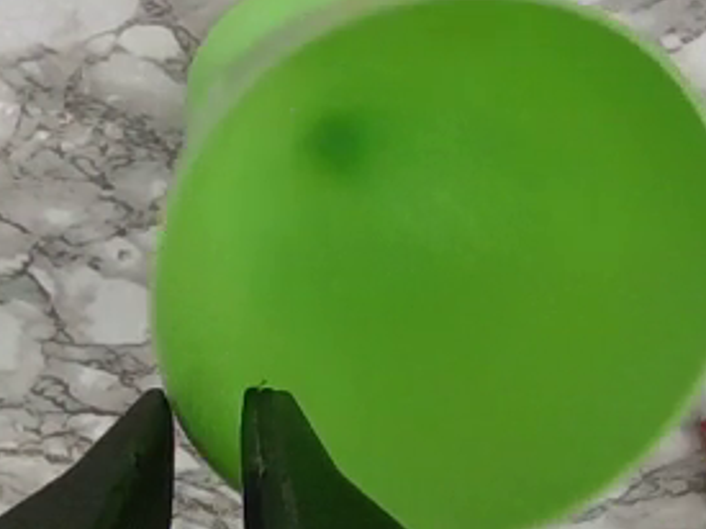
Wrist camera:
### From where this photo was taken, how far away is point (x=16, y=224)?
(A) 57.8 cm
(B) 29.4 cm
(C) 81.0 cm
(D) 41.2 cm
B

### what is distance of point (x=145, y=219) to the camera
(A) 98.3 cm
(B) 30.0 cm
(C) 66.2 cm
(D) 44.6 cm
B

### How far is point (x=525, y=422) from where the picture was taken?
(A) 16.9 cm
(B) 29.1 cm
A

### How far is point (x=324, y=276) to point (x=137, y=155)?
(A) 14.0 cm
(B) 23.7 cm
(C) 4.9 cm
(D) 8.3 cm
A

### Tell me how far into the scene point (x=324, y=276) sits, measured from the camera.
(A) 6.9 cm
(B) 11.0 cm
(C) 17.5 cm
C

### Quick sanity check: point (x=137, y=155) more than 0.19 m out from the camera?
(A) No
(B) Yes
B

